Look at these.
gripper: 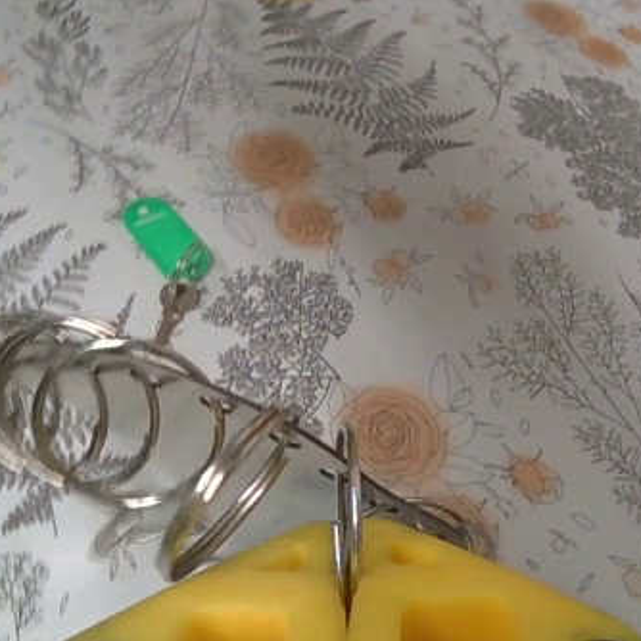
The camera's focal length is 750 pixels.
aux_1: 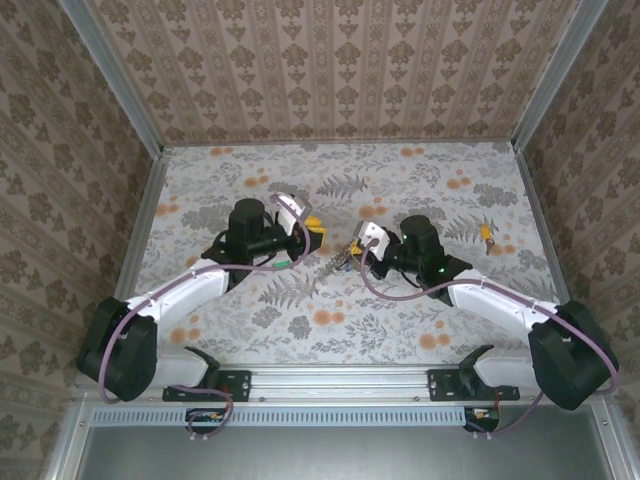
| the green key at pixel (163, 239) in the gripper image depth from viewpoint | 12.1 inches. |
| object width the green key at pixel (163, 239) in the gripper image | 0.8 inches. |
